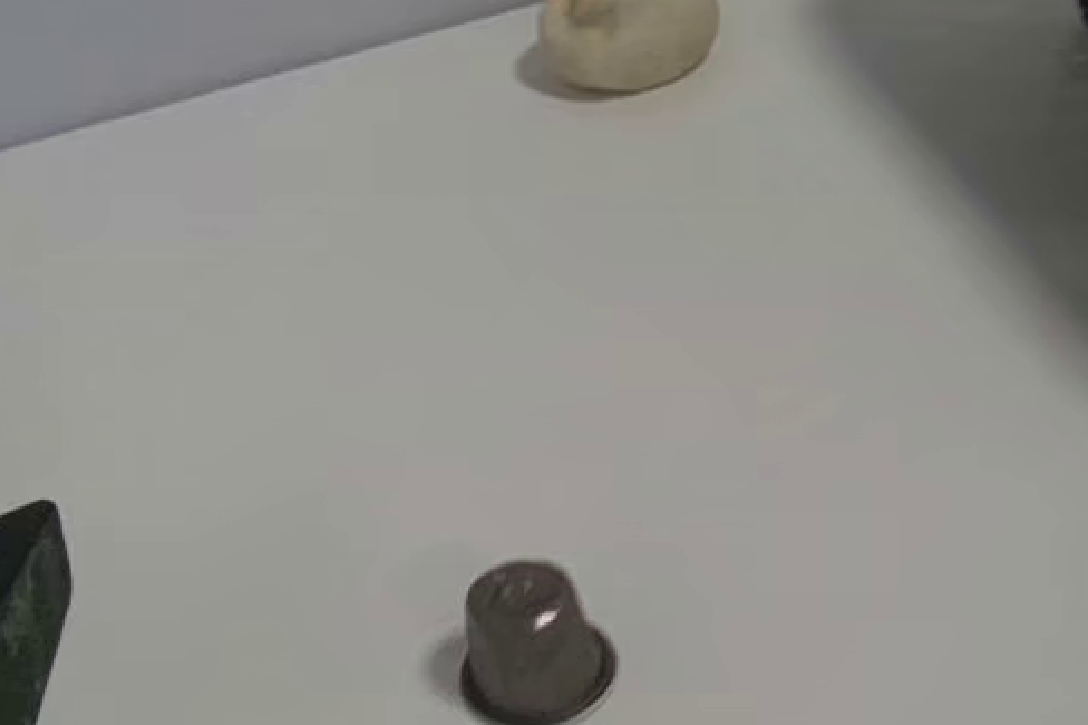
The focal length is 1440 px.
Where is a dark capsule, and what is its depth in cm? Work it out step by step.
Position in the image: (536, 643)
Opposite edges: (462, 644), (612, 644)
Size in pixels = 612 - 462 = 150 px
Actual size ≈ 3.3 cm
Depth = focal length · actual size / size in pixels = 1440 · 3.3 / 150 = 31.7 cm
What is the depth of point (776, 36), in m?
0.522
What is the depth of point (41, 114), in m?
0.583
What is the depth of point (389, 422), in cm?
40.7
